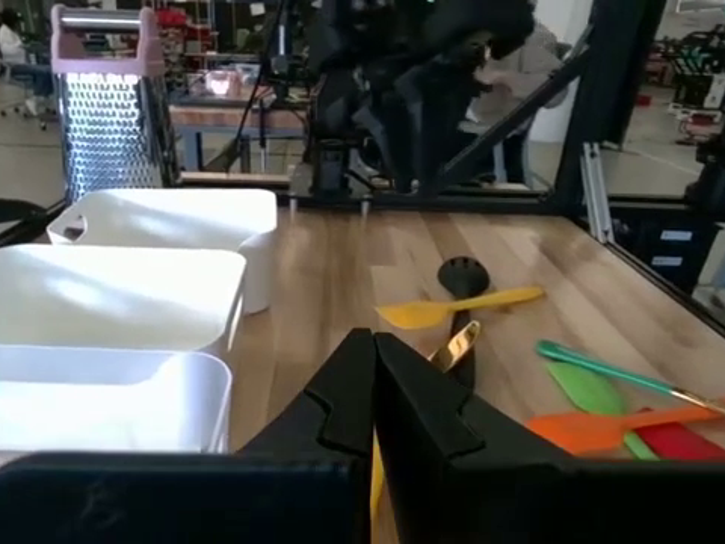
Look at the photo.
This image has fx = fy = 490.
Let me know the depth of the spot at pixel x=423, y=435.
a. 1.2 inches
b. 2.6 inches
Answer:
b
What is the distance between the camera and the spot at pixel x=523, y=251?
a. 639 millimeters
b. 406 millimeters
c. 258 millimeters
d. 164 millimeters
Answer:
a
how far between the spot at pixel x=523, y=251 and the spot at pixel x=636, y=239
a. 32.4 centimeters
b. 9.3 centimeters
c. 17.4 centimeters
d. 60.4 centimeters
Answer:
a
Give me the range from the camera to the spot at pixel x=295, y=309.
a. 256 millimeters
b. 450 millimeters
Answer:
b
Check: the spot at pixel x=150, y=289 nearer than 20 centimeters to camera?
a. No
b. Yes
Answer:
a
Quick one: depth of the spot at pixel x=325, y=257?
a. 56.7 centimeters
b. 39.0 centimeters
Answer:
a
